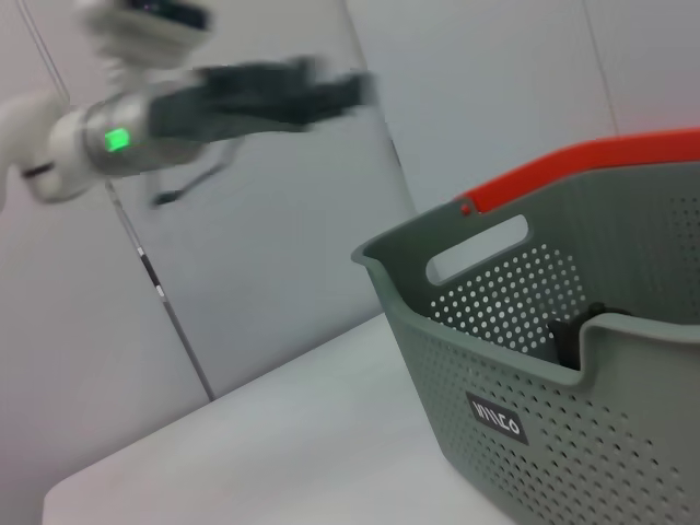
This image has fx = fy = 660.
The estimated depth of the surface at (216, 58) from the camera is 0.848 metres.
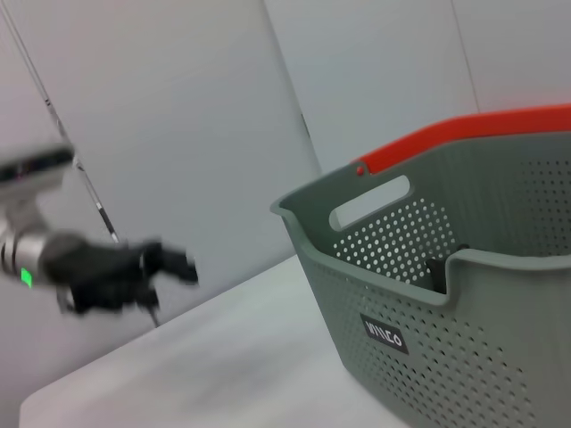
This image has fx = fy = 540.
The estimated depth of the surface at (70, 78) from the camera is 0.815 metres.
